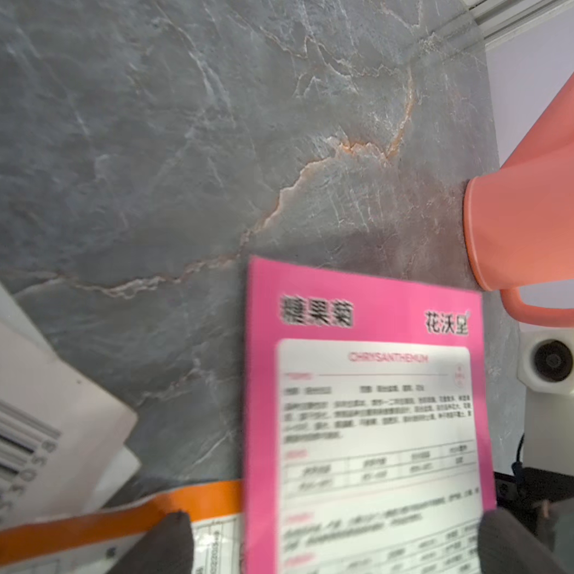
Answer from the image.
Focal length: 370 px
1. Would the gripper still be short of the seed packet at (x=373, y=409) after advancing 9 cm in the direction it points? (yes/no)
no
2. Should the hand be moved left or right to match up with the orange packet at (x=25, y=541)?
left
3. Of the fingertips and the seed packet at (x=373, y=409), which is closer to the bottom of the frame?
the fingertips
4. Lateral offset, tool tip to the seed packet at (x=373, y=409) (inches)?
0.6 to the right
